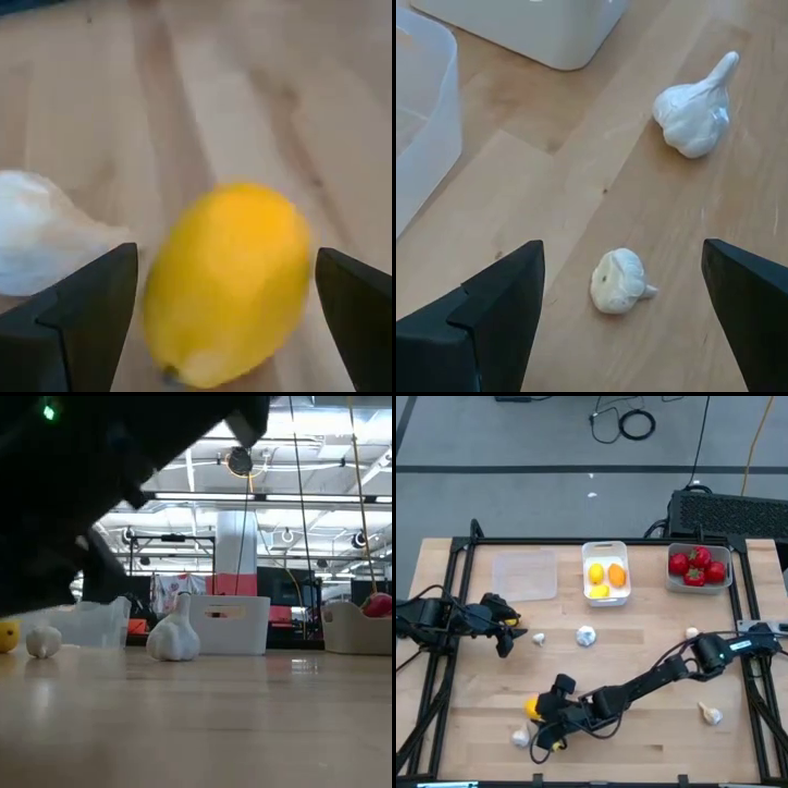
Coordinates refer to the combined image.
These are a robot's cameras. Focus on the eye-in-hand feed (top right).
Prompt: how far do the fingers have to go forward to get to the small garlic bulb seen at (618, 280)
Answer in inches.
Response: 2.7

Prompt: The small garlic bulb seen at (618, 280): how far above or below the gripper axis, as the wrist camera sees it, in inches?
Response: 2.0 down

